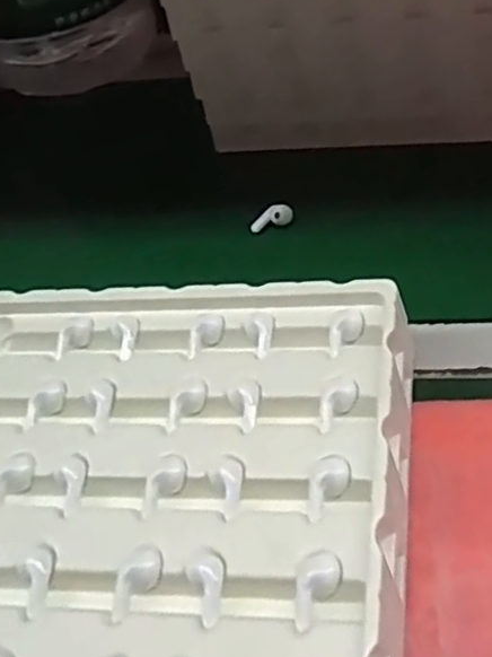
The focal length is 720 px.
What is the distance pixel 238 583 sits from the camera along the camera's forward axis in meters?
0.334

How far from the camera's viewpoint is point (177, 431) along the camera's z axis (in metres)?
0.391

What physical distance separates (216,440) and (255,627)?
9.2 centimetres

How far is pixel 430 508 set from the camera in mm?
375

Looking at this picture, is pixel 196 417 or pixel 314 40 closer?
pixel 196 417

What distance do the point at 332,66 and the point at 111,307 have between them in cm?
24.1

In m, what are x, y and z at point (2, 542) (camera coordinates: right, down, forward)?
(-0.112, 0.098, 0.378)

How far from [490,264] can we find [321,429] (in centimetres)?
29.1

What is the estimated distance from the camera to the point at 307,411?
0.378 meters

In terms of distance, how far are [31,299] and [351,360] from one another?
20.3 cm

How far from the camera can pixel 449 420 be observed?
15.67 inches

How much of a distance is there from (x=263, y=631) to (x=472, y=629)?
9.9cm

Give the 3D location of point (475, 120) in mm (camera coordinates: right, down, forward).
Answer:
(177, -161, 519)

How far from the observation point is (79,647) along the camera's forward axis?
0.335 m

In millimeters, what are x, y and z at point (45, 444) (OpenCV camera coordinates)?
(-101, 57, 406)

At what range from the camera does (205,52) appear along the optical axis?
1.734 ft

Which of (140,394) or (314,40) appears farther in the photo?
(314,40)

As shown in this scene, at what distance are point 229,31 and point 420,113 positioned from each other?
0.513 feet

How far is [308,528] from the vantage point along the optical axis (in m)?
0.339

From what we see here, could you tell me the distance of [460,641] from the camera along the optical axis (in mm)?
337
